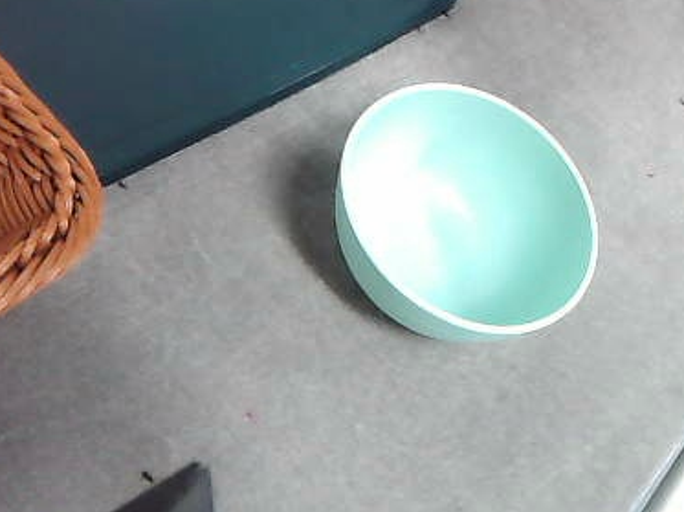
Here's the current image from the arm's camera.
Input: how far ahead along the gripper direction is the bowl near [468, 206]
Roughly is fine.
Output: Estimated 30 cm.
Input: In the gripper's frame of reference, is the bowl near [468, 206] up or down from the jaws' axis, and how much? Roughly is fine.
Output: Move 4 cm down.
